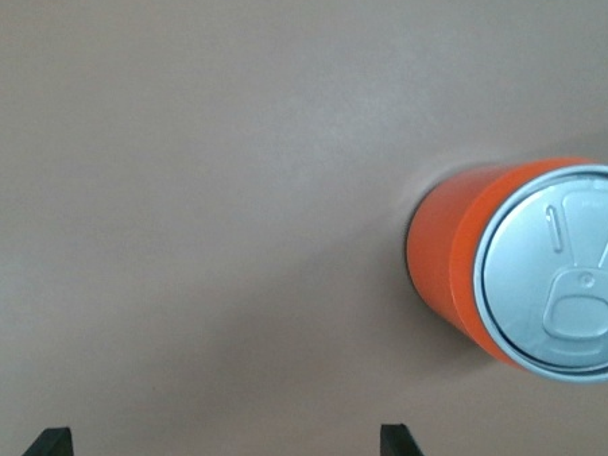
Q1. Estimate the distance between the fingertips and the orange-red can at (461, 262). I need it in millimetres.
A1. ~306 mm

